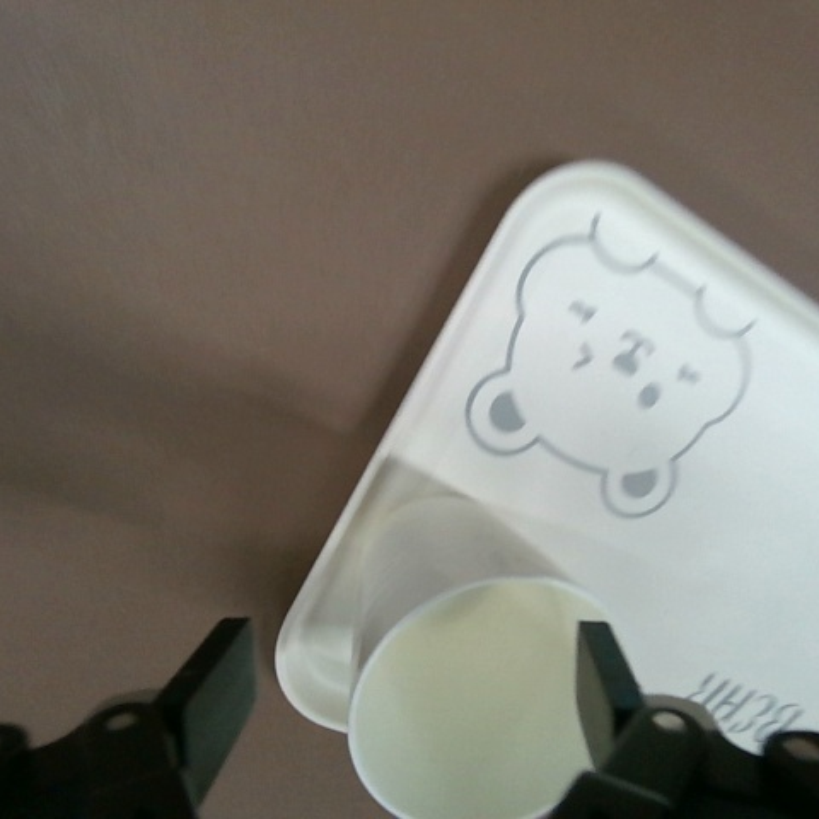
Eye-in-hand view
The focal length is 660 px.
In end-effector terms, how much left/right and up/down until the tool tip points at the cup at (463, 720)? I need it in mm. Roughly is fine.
13 mm right, 32 mm down
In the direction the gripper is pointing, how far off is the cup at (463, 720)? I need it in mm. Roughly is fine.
32 mm
